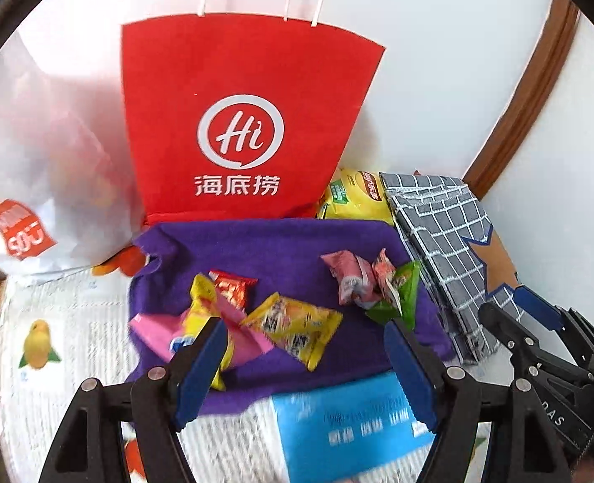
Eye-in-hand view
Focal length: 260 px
**Okay, point [262, 459] versus point [473, 228]: which one's closer to the camera?**
Point [262, 459]

**In the actual world, point [262, 459] is how far from point [171, 86], in centimeters? Round it. Don't use digits.**
Thirty-four centimetres

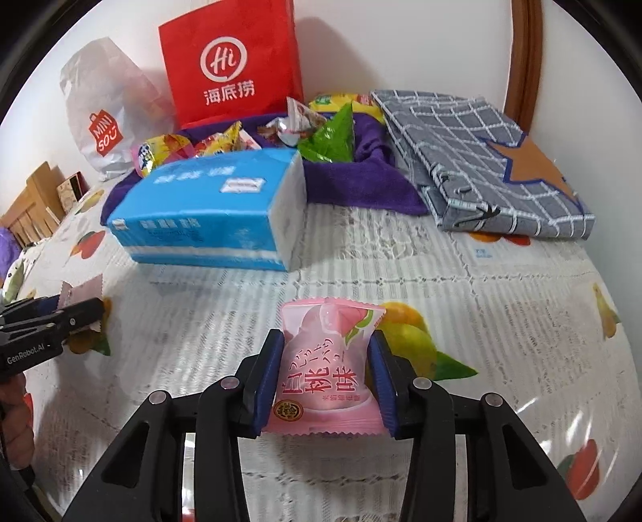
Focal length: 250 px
**Okay, point [163, 329] versus point [455, 132]: which one's closer to the camera?**
Point [163, 329]

**In the actual world, point [455, 132] is how far from point [399, 302], in centimeters? Round it. Don't use digits.**
Thirty-one centimetres

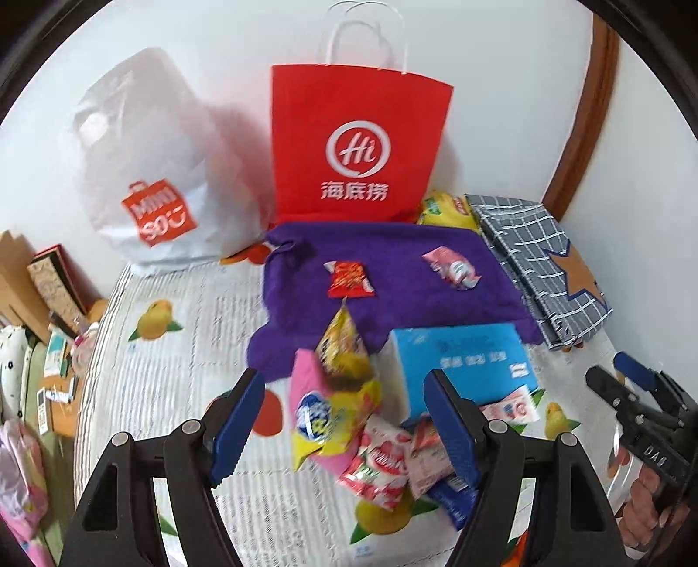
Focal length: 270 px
**Okay, point [551, 243] versus point [270, 380]: which one's closer to the camera?**
Point [270, 380]

**In the actual world, point [305, 172] is how far from point [495, 307], in centimeters? Round it. Don't use digits.**
Thirty-two centimetres

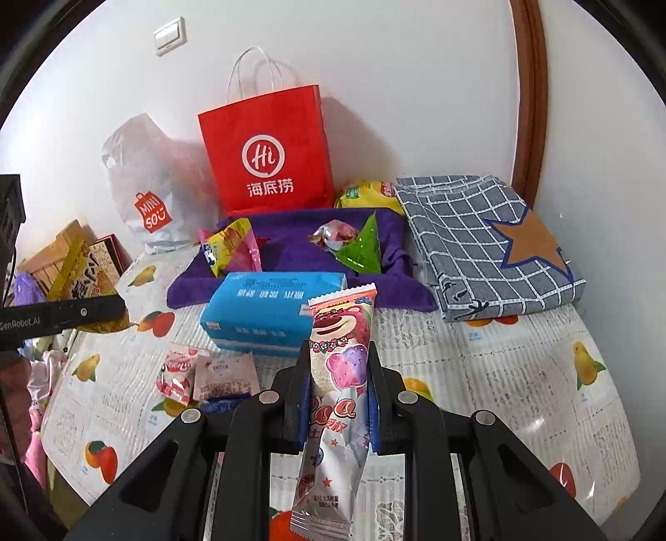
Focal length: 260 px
**Okay, point [486, 221] versus point [400, 336]: which one's closer to the camera?**
Point [400, 336]

**In the actual world, point [248, 349] is how far from point [522, 294], in centimeters? Round it. Don't use digits.**
Thirty-five centimetres

